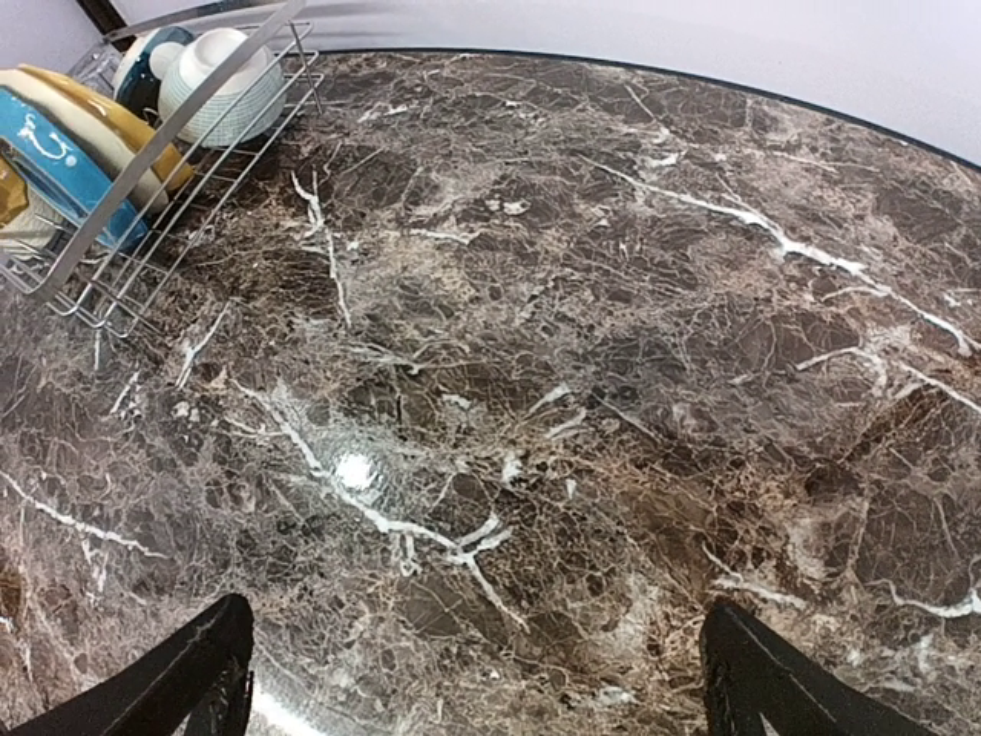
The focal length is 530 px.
**Question:** Against the white bowl at pixel (253, 91), is the marble at pixel (615, 348) down or up in the picture?
**Answer:** down

**Question:** Which side should the gripper move toward to increase its distance from the marble at pixel (615, 348)?
**Answer:** left

**Question:** left or right: which way must the yellow plate at pixel (127, 126) be moved to line up with the gripper?
**Answer:** right

**Question:** Which horizontal direction must the blue plate at pixel (46, 157) itself travel to be centred in the picture?
**Answer:** right

